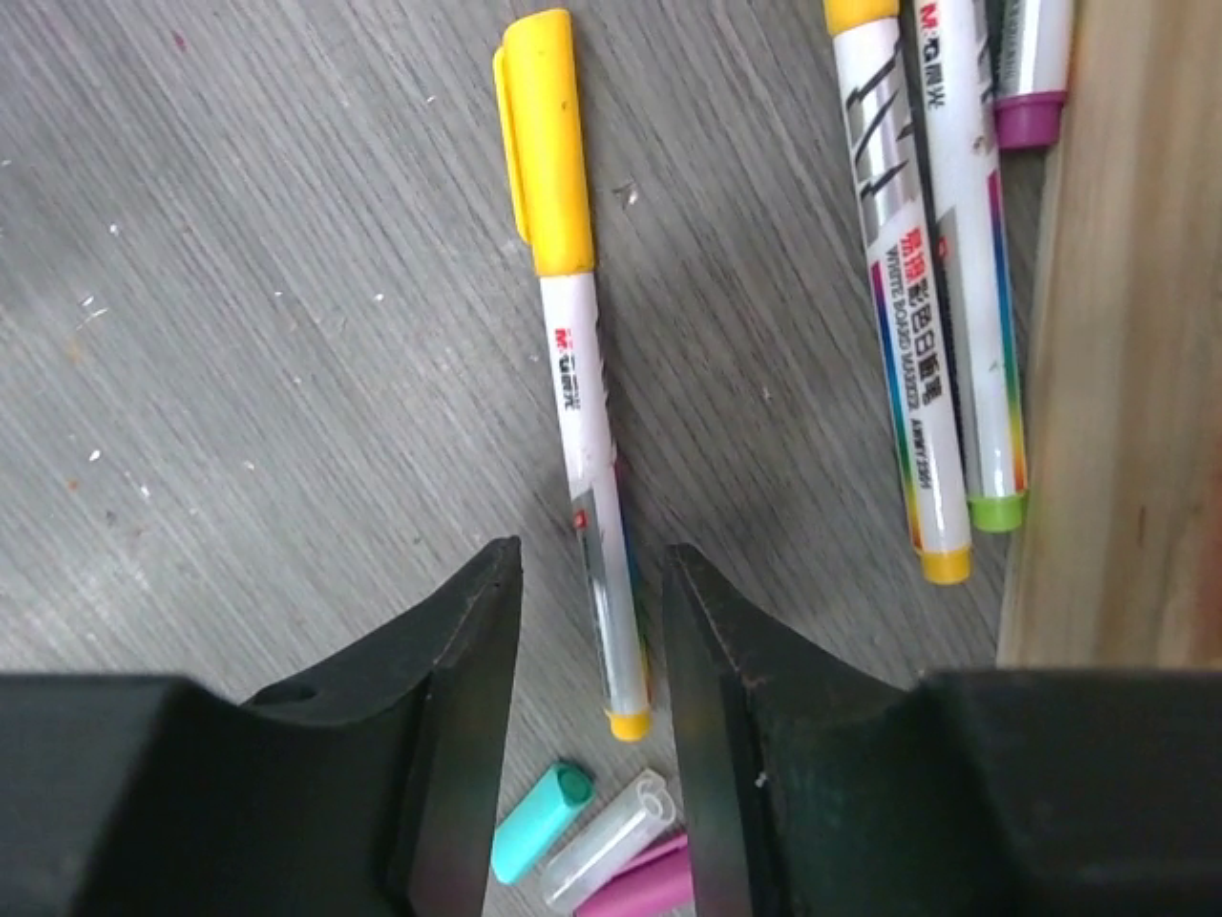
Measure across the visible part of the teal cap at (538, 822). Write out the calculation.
True span ≈ 1.3 cm
Opposite edges: (518, 805), (558, 840)
Apparent span = √((558 - 518)² + (840 - 805)²) = 53 px
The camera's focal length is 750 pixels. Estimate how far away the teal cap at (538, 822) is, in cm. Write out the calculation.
Depth = focal length × true span / apparent span = 750 × 1.3 / 53 = 18.4 cm
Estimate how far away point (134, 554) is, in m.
0.174
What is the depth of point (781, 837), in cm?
6.0
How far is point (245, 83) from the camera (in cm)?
13.8
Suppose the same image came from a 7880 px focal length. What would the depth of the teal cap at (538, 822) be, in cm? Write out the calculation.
Depth = focal length × true span / apparent span = 7880 × 1.3 / 53 = 193.3 cm
